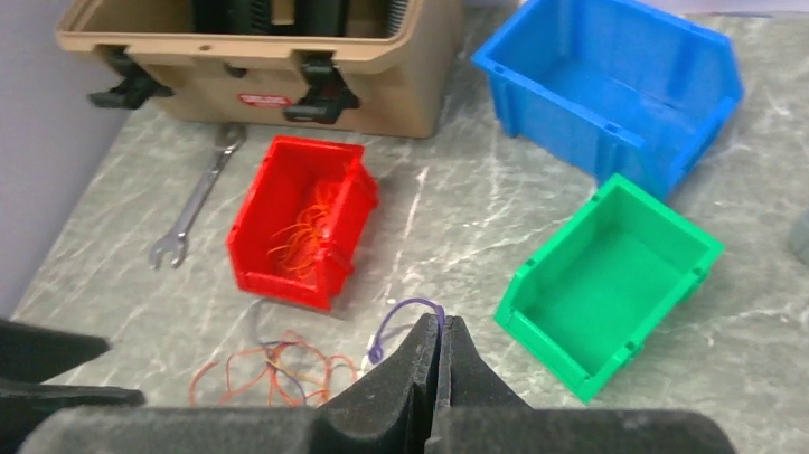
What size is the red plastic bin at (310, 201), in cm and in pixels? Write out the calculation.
Real size: about 18.5 cm
Opposite edges: (274, 297), (330, 142)
Apparent size = sqrt((330 - 274)^2 + (297 - 142)^2) = 165 px
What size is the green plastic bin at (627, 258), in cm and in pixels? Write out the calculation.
Real size: about 18.3 cm
Opposite edges: (536, 356), (671, 210)
Apparent size = sqrt((671 - 536)^2 + (356 - 210)^2) = 199 px
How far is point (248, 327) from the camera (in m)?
0.567
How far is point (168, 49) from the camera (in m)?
0.515
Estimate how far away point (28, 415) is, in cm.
28.9
